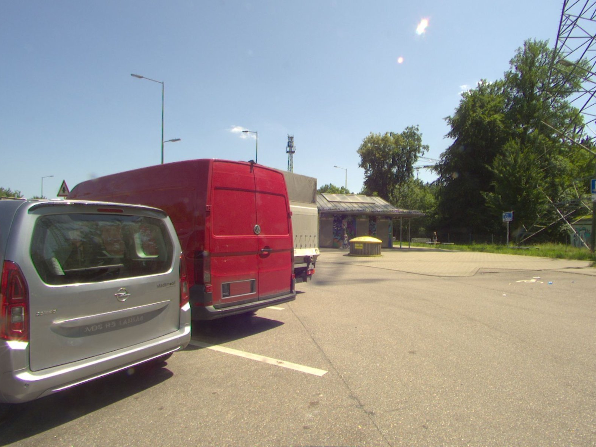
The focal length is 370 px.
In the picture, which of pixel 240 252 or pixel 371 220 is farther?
pixel 371 220

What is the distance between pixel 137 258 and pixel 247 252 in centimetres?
153

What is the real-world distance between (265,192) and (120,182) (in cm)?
268

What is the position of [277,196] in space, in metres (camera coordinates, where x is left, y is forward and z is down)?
(0.33, 6.03, -0.43)

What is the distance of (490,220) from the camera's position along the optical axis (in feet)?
155

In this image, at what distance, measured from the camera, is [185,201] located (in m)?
5.28

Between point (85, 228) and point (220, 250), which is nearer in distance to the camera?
point (85, 228)

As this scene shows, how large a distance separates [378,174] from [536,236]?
26.2 m

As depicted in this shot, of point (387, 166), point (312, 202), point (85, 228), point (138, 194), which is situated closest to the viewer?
point (85, 228)

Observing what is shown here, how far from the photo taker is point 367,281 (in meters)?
11.5

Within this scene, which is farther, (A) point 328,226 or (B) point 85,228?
(A) point 328,226

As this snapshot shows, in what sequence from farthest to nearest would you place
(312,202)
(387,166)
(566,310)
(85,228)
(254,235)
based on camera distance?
(387,166) > (312,202) > (566,310) > (254,235) > (85,228)

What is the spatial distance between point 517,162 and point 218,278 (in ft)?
111

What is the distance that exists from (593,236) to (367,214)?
63.6ft

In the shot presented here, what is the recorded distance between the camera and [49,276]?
9.92ft

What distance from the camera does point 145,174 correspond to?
19.8 ft

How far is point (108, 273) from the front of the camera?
333 centimetres

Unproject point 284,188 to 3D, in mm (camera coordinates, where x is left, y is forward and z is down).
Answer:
(218, 6188, -560)

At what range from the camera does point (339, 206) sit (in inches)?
1140

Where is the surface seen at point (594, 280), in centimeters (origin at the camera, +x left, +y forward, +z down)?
(-960, 1129, 176)

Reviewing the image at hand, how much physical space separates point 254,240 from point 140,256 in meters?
1.61

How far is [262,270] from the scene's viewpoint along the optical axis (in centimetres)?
559

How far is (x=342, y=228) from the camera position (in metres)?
29.3
